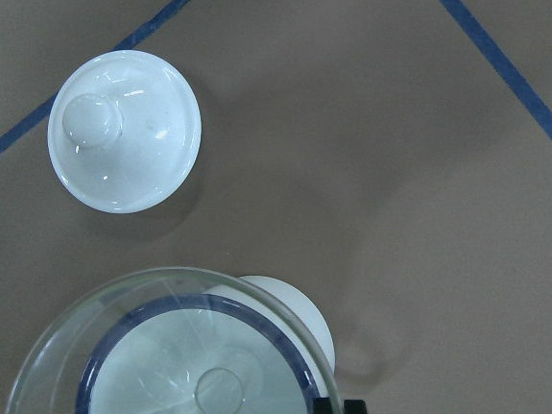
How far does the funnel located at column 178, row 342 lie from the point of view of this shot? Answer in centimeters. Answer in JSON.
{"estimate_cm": 19.3}
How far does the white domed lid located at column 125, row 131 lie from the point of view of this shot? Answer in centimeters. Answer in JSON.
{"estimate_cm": 27.1}
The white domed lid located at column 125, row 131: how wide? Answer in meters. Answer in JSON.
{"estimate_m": 0.100}
